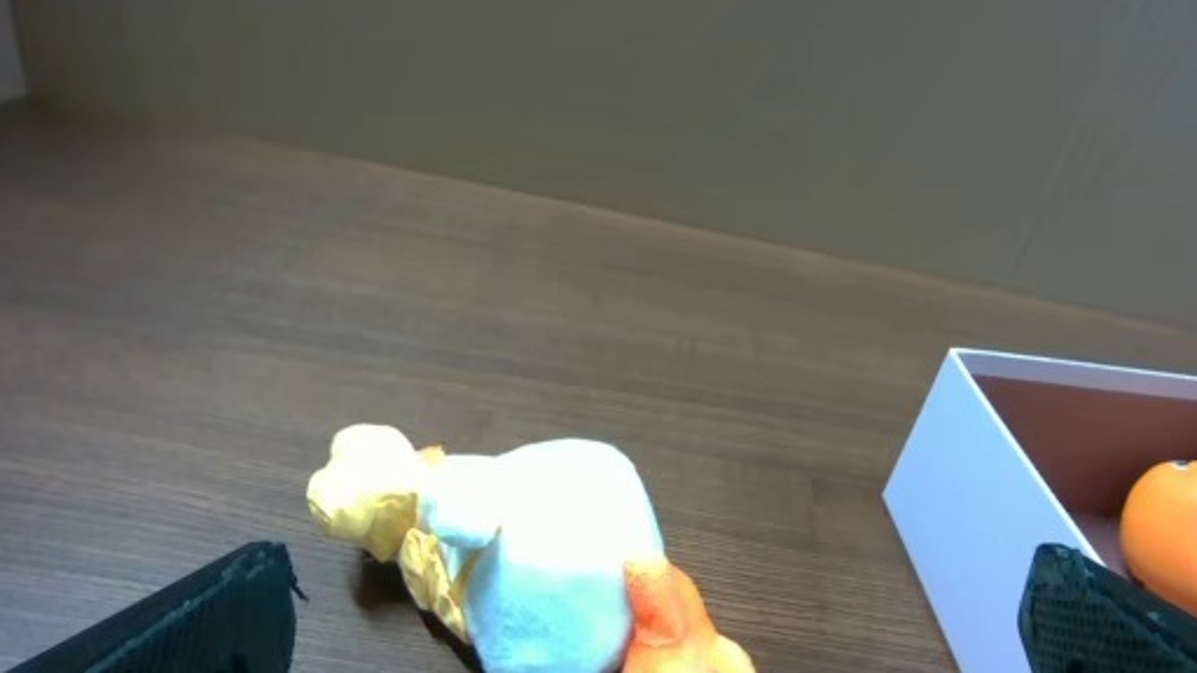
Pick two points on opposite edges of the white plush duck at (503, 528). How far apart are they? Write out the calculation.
Real size ≈ 8.4 cm
Endpoints: (422, 608), (593, 441)
Apparent size = √((593 − 422)² + (608 − 441)²) = 239 px
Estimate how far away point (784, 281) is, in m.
0.574
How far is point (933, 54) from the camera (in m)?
0.550
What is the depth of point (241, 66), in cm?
59.8
